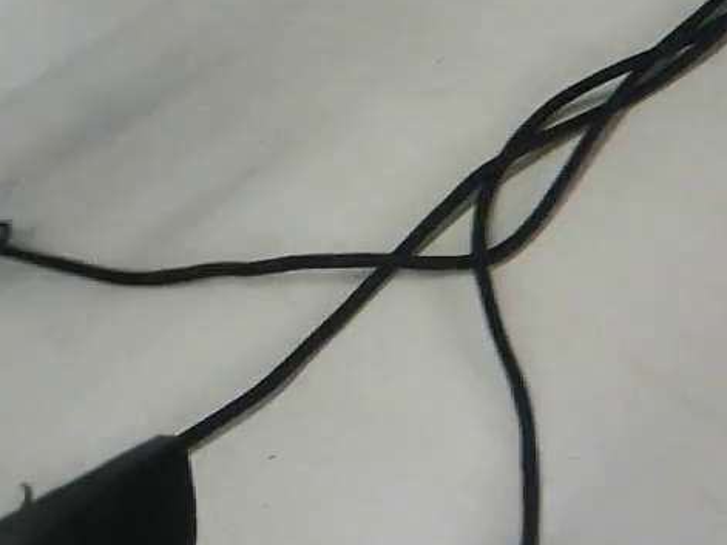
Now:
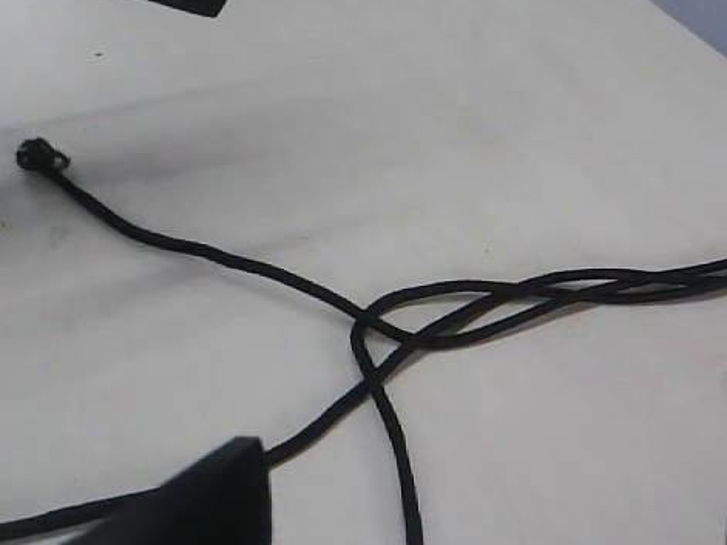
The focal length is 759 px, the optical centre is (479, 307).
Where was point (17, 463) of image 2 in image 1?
[52, 412]
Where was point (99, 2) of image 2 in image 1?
out of view
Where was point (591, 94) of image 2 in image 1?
out of view
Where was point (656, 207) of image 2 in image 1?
out of view
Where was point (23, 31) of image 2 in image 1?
out of view
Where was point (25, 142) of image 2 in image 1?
out of view
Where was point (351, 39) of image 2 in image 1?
out of view
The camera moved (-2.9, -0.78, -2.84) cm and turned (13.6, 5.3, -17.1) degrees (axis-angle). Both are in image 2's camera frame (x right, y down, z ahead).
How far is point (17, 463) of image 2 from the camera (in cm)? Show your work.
Match in image 1: (52, 412)
Lens distortion: small
Without the rotation = (52, 412) rotated by (-13.6, -5.3, 17.1) degrees = (-109, 455)
Shift in x = -109 - 17 = -126 px
Pixels from centre = -109 - 479 = -588 px
Depth = (focal length * move right - pixels from centre * move ahead) / shift = (759 * (-2.9) - (-588) * (-2.84)) / (-126) = (-2201.1 - 1669.92) / (-126) = -3871.02 / (-126) = 30.7 cm
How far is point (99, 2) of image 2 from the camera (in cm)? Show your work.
Match in image 1: out of view, so can't triangulate
Estimated depth ≈ 52.9 cm
